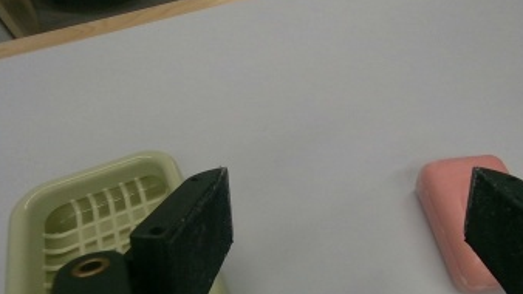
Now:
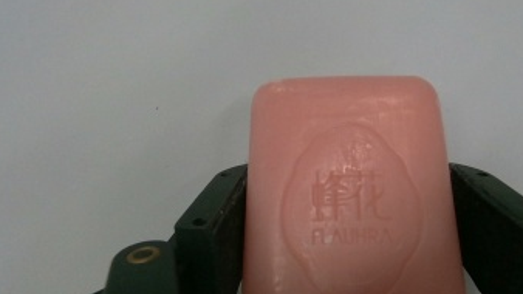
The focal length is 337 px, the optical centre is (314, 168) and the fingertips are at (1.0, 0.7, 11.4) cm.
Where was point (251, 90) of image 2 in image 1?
[418, 165]
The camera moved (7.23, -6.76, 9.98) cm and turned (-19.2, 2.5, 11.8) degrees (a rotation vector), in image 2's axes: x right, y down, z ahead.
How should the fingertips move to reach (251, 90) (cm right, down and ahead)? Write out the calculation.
Match in image 1: (418, 165)
Lens distortion: small
With the camera's turn undone = (418, 165) rotated by (19.2, -2.5, -11.8) degrees = (394, 27)
Parallax in x = 394 − 251 = 143 px
Pixels from centre = 394 − 314 = 80 px
Depth = (focal length × move right − pixels from centre × move ahead) ÷ parallax = (337 × 7.23 − 80 × 9.98) ÷ 143 = (2436.51 − 798.4) ÷ 143 = 1638.11 ÷ 143 = 11.5 cm
Right of the camera = (x − centre x) × depth ÷ focal length = (251 − 314) × 11.5 ÷ 337 = -2.1 cm
Down from the camera = (y − centre y) × depth ÷ focal length = (90 − 168) × 11.5 ÷ 337 = -2.7 cm
Offset = (right, down, depth) − fingertips = (-2.1, -2.7, 11.5) − (1.0, 0.7, 11.4) = (-3.1, -3.4, 0.1) cm
Between the fingers? no
